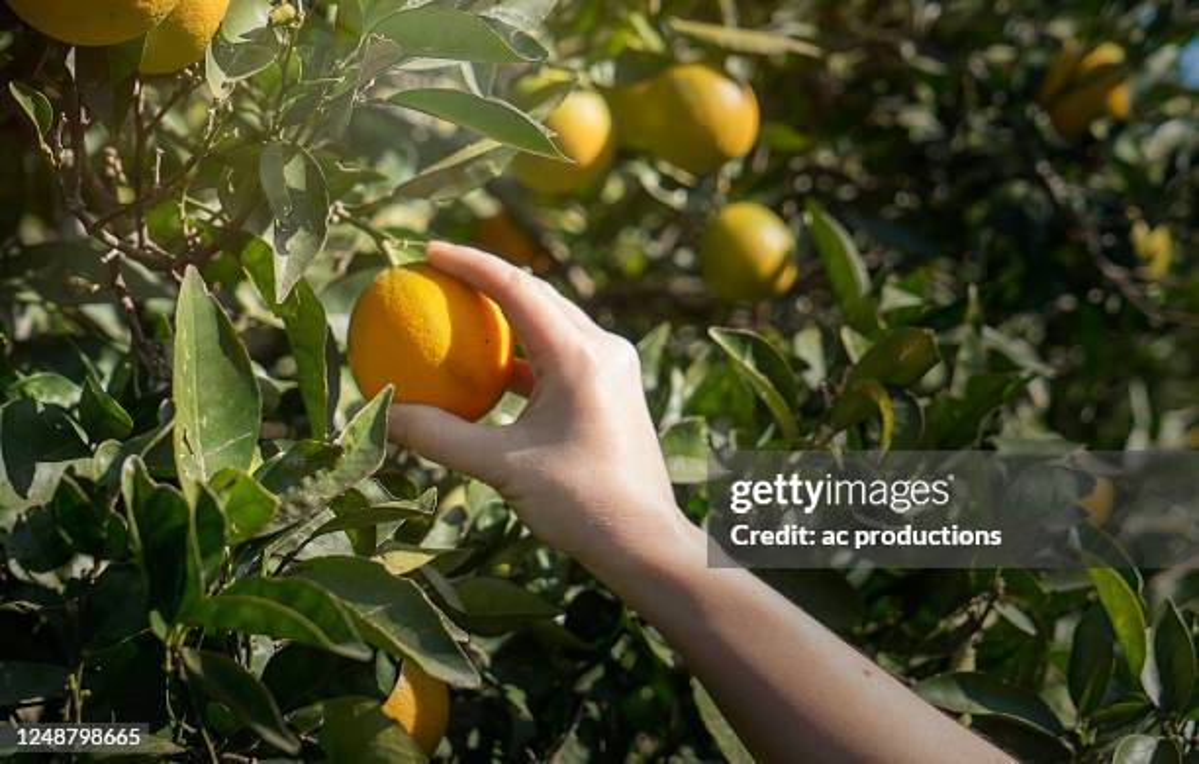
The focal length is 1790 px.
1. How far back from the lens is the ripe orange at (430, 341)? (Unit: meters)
Approximately 0.801 m.
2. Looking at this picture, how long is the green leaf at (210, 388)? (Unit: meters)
Approximately 0.085 m.
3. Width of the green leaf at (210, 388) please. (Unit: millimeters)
Approximately 35 mm.
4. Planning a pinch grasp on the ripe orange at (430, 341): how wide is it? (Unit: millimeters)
Approximately 76 mm.
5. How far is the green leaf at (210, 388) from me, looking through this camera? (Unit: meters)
Approximately 0.742 m.
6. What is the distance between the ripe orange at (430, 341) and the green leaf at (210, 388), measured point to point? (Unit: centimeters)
Approximately 10.5 cm.
